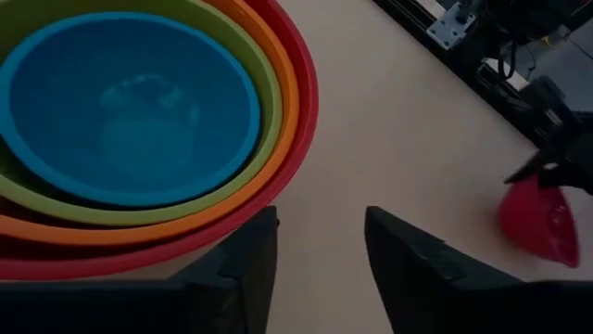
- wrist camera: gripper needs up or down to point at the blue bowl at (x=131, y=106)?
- Up, toward the blue bowl at (x=131, y=106).
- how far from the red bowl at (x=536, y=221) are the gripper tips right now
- About 35 cm.
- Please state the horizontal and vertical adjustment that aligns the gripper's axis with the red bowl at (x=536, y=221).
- Go 26 cm to the right and 12 cm down.
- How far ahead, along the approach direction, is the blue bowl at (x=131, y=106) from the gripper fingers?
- 15 cm or so.
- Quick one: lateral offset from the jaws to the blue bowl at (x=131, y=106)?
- 15 cm to the left, more or less.
